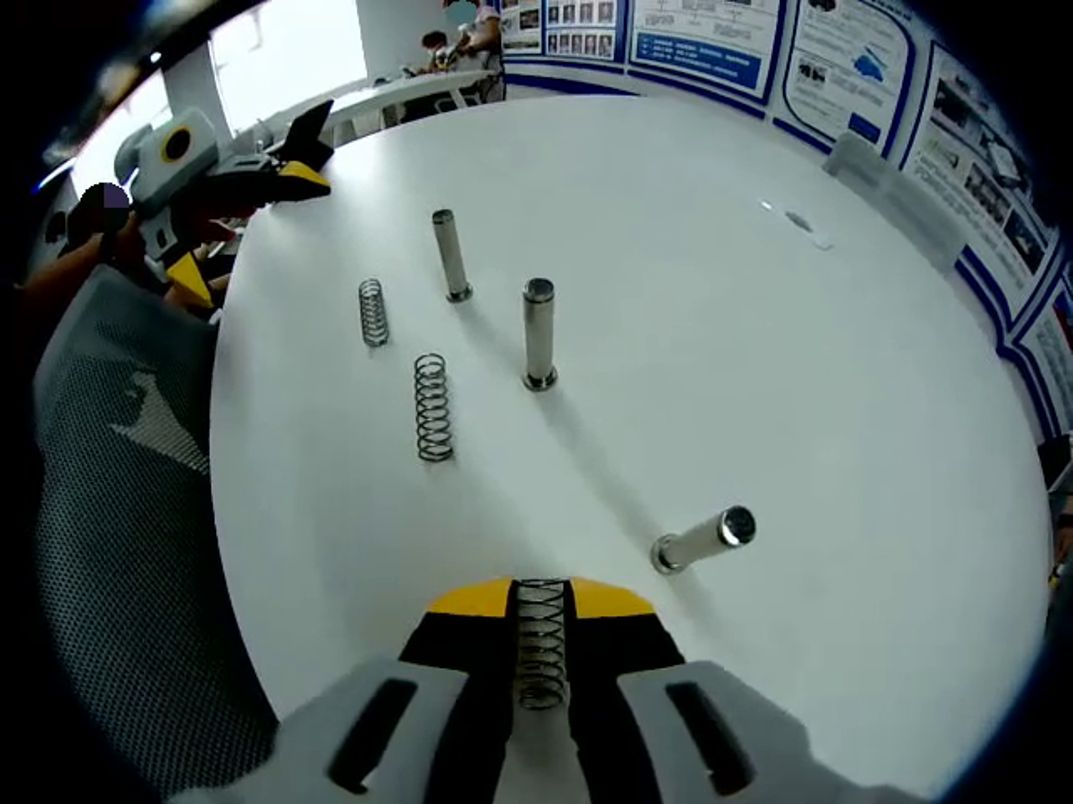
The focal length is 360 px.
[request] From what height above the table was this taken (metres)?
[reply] 0.144 meters
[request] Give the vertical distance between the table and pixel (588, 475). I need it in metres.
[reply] 0.000 meters
